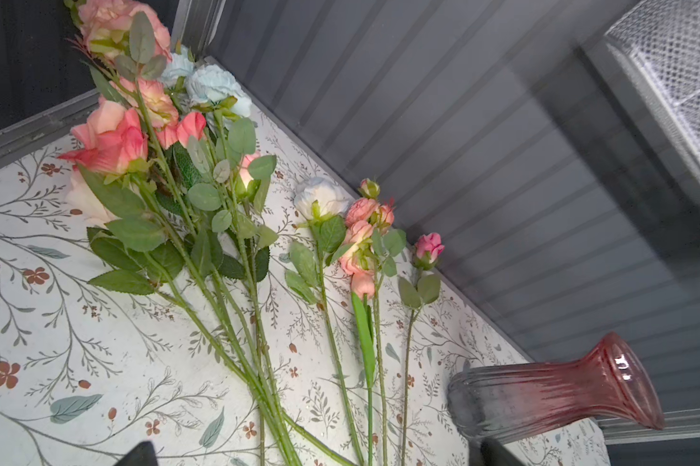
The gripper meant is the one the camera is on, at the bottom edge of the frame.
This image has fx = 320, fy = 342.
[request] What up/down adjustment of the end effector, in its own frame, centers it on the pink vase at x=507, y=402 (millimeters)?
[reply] 240 mm down.
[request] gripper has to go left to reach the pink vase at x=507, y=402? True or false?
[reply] False.
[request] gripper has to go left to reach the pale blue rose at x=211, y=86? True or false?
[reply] True.
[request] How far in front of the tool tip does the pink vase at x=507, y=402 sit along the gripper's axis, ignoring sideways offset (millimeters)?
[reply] Roughly 241 mm.
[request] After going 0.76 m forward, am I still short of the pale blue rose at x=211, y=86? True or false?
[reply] False.
